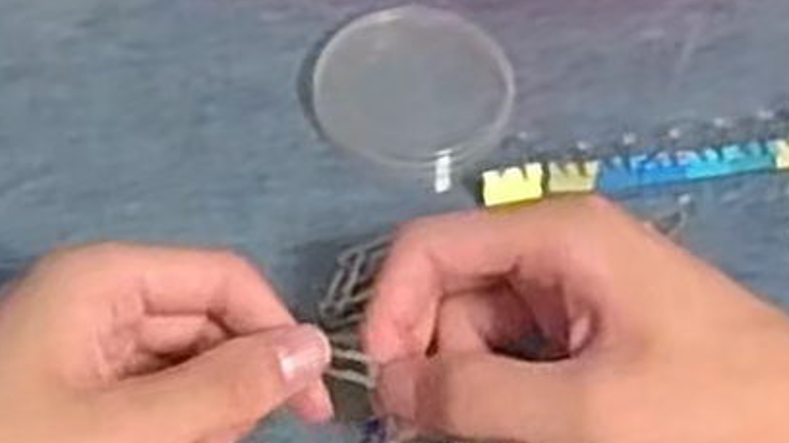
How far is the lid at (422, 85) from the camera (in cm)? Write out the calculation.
Edge pixels: (303, 92), (516, 92)
Real size ~ 7.4 cm
Apparent size = 516 - 303 = 213 px
Focal length ~ 1520 px
Depth = focal length * real size / apparent size = 1520 * 7.4 / 213 = 52.8 cm
